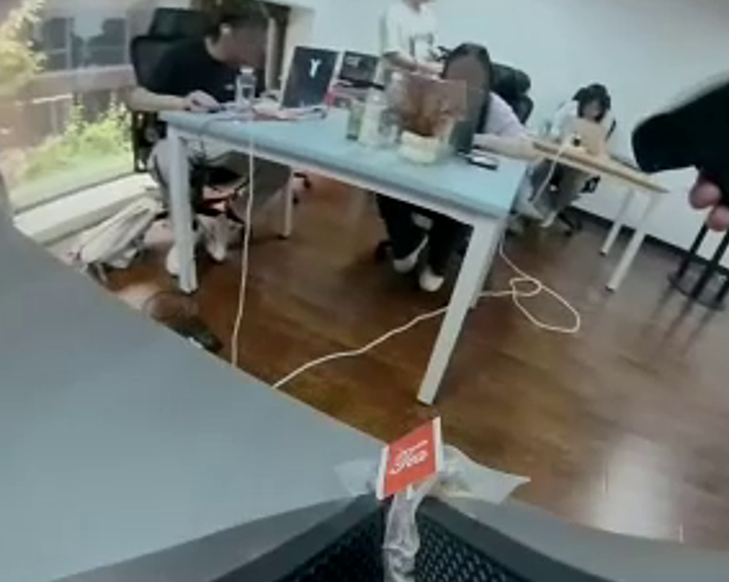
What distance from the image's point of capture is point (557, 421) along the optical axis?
4.284 feet

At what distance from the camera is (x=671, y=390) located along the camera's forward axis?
60.34 inches

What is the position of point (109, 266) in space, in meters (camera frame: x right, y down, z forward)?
(-1.144, -0.113, 1.593)

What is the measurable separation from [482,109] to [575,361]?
3.985 ft

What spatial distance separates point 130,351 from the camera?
342 mm

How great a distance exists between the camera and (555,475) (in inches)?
43.58

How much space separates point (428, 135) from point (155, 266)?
4.476 ft

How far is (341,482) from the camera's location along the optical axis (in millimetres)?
269

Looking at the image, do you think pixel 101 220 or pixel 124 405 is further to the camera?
pixel 101 220

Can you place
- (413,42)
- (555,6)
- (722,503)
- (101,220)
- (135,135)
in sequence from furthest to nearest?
1. (555,6)
2. (413,42)
3. (101,220)
4. (135,135)
5. (722,503)

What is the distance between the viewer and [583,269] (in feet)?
8.21

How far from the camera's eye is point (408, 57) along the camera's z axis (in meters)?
2.31

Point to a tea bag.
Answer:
[400, 557]

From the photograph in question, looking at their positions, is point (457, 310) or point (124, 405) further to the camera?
point (457, 310)

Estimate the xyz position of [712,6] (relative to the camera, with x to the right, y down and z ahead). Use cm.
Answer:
(300.2, -259.0, 218.4)

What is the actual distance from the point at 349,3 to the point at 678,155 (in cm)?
427.8

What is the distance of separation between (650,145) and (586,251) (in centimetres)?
316.9

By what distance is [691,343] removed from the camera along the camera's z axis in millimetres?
1917

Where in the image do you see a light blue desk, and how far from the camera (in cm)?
(359, 150), 107.9 cm
